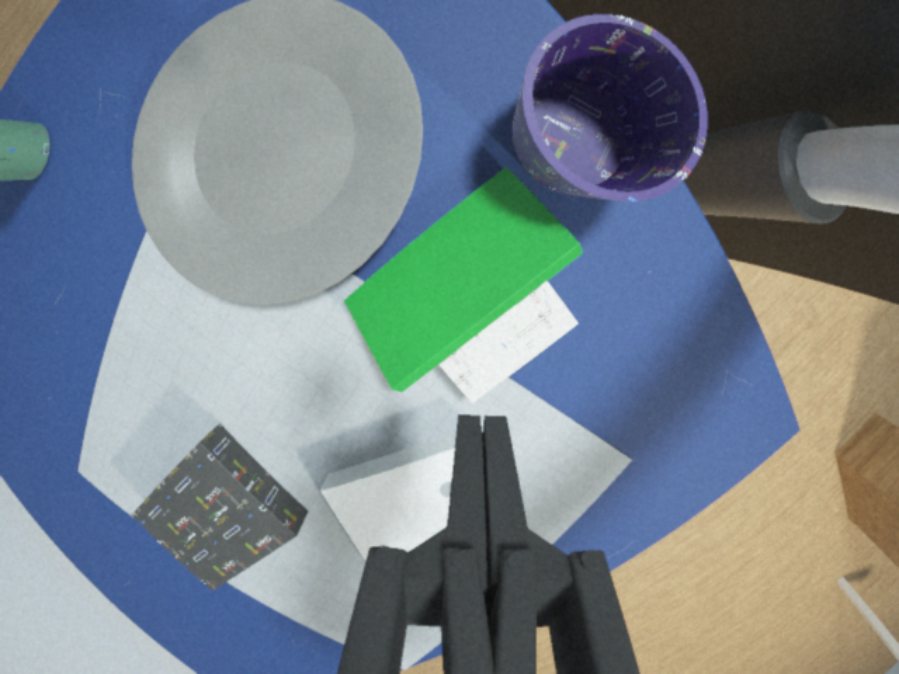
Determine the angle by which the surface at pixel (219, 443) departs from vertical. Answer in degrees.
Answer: 0
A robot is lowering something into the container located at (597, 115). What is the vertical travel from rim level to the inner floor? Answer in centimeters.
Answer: 9.1
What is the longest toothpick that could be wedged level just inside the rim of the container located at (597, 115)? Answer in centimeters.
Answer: 8.6
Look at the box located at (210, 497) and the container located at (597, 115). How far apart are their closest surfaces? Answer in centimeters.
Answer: 29.7
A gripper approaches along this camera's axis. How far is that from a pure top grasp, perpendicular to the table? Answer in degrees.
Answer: 15
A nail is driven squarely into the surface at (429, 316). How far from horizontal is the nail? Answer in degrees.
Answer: 54
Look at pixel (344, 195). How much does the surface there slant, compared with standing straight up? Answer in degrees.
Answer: 70
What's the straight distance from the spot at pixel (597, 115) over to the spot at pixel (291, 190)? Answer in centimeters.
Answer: 21.1
